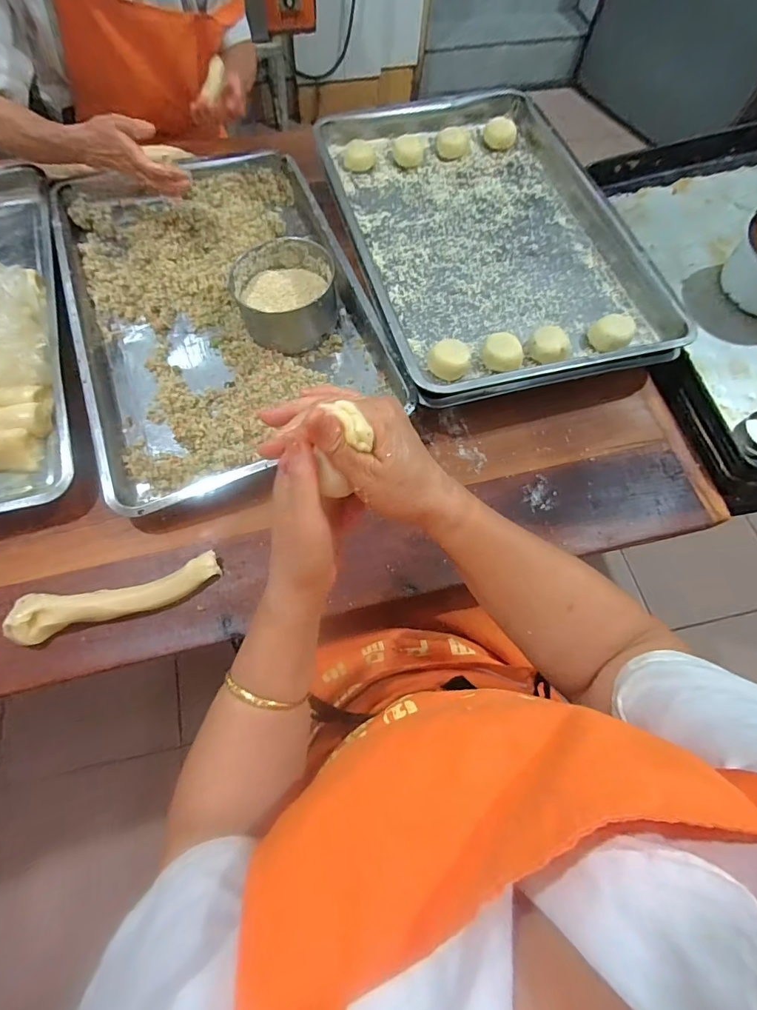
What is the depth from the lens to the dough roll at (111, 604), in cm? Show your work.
Opposite edges: (1, 630), (220, 565)
Actual size parallel to the image plane ≈ 25.6 cm
Size in the image = √((220 - 1)² + (630 - 565)²) = 228 px
Focal length ≈ 450 px
Distance from the camera = focal length × actual size / size in the image = 450 × 25.6 / 228 = 50.5 cm
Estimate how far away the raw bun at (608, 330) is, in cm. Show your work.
Opposite edges: (586, 333), (636, 333)
Actual size parallel to the image plane ≈ 6.8 cm
Size in the image = 636 - 586 = 50 px
Distance from the camera = focal length × actual size / size in the image = 450 × 6.8 / 50 = 61.2 cm
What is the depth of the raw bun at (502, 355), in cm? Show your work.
Opposite edges: (480, 352), (524, 352)
Actual size parallel to the image plane ≈ 5.8 cm
Size in the image = 524 - 480 = 44 px
Distance from the camera = focal length × actual size / size in the image = 450 × 5.8 / 44 = 59.3 cm
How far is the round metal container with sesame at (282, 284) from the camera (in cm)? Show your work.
Opposite edges: (286, 236), (287, 355)
Actual size parallel to the image plane ≈ 16.8 cm
Size in the image = √((287 - 286)² + (355 - 236)²) = 119 px
Distance from the camera = focal length × actual size / size in the image = 450 × 16.8 / 119 = 63.5 cm
